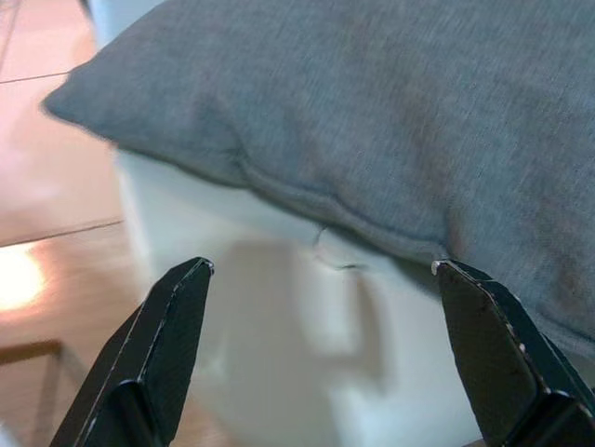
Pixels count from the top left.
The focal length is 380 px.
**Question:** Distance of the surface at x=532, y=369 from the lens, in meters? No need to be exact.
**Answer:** approximately 0.07 meters

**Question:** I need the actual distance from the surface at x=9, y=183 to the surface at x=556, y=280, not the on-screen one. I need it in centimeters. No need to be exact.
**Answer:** approximately 105 centimeters

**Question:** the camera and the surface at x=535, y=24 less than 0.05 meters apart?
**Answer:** nope

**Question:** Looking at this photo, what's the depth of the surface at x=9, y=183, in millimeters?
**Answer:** approximately 852 millimeters

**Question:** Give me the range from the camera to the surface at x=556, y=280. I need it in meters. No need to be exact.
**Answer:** approximately 0.13 meters

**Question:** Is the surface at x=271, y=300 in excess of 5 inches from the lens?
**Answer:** yep

